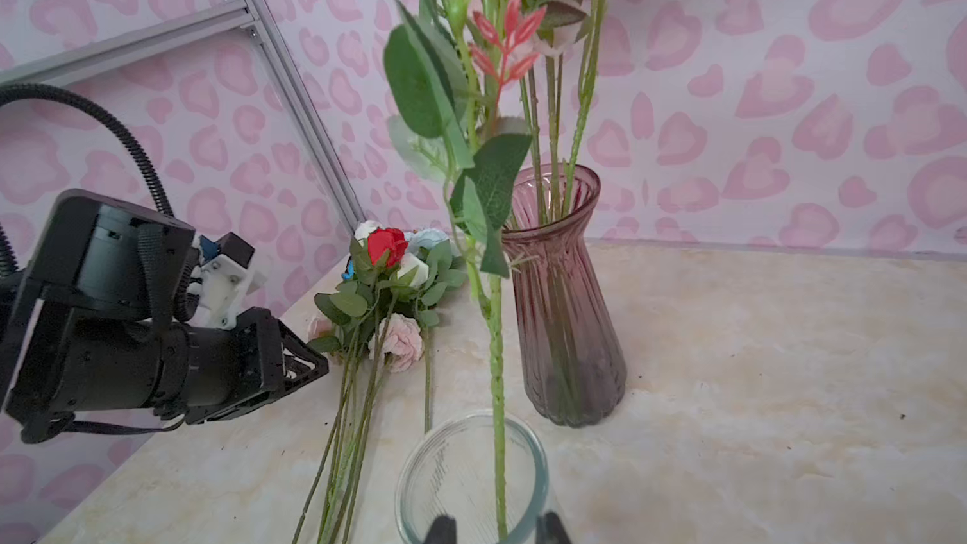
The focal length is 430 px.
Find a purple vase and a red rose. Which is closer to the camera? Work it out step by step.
Purple vase: pixel (575, 372), depth ≈ 37.3 cm
Red rose: pixel (387, 238), depth ≈ 57.5 cm
Compare the depths: 37.3 < 57.5
Closer to the camera: purple vase
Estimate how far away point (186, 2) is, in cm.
63.8
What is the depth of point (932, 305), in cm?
40.9
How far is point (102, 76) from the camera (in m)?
0.57
